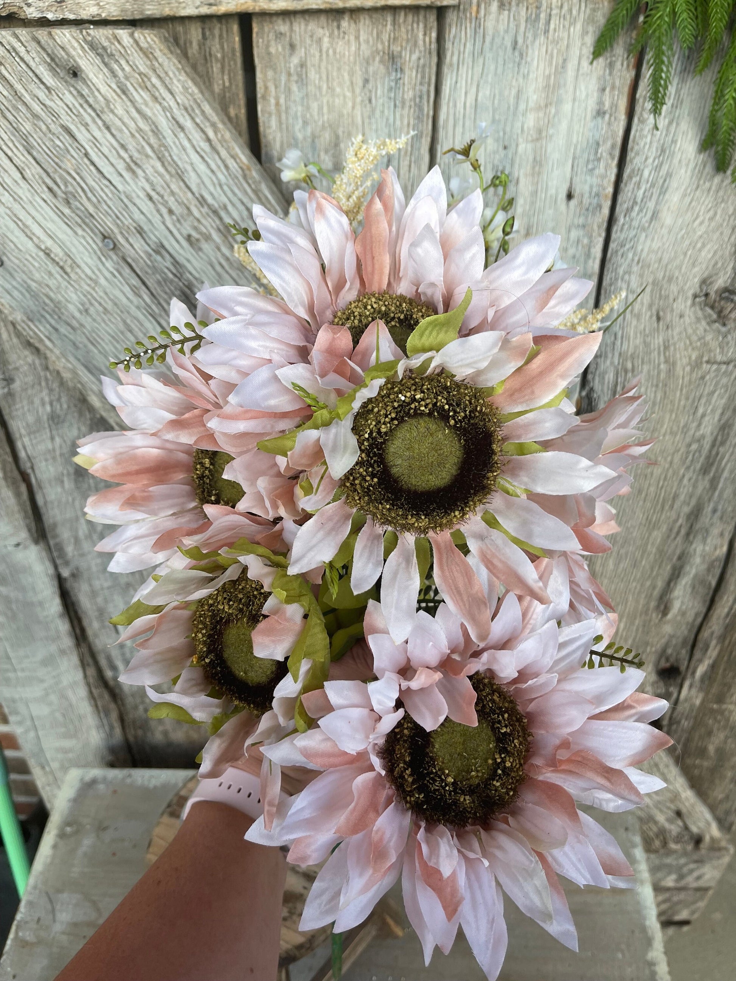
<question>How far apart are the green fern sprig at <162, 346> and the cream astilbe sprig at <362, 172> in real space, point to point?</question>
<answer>16.1 centimeters</answer>
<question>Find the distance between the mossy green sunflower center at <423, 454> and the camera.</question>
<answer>35.7 centimeters</answer>
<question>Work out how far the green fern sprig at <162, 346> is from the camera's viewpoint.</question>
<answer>40.8 centimeters</answer>
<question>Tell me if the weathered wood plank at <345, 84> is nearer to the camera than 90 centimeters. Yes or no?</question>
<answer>Yes</answer>
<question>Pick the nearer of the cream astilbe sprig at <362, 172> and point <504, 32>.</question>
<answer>The cream astilbe sprig at <362, 172></answer>
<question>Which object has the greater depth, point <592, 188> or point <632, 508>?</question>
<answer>Point <632, 508></answer>
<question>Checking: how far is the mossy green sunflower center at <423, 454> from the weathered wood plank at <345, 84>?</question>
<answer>35.7 centimeters</answer>
